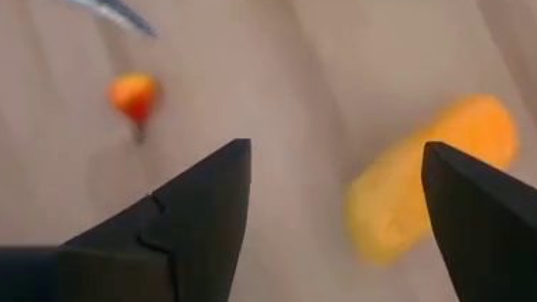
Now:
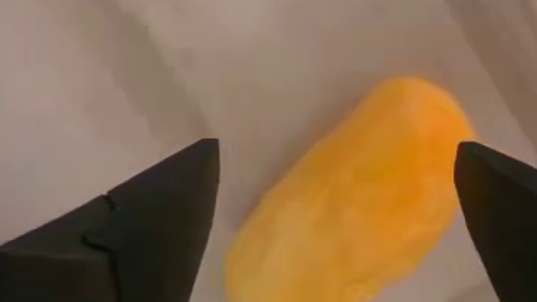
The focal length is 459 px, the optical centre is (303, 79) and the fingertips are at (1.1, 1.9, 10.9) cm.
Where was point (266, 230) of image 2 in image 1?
[374, 180]
